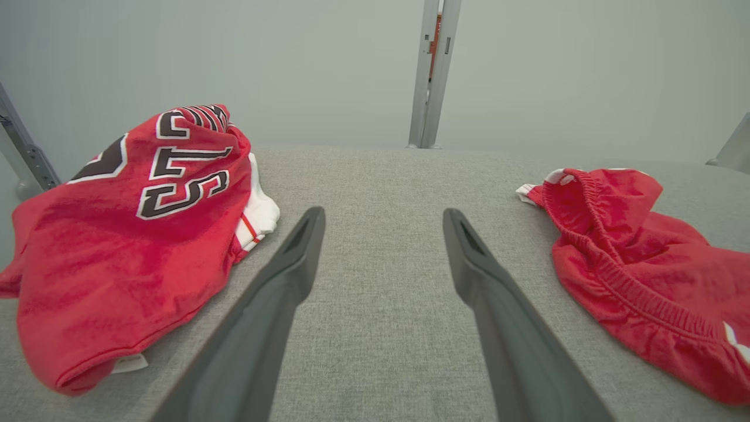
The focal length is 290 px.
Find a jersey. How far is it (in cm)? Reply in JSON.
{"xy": [135, 234], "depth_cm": 19.2}
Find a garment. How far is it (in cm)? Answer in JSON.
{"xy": [633, 257], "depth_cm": 21.8}
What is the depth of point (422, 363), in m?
0.173
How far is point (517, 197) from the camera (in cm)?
32.1
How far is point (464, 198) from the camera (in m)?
0.313
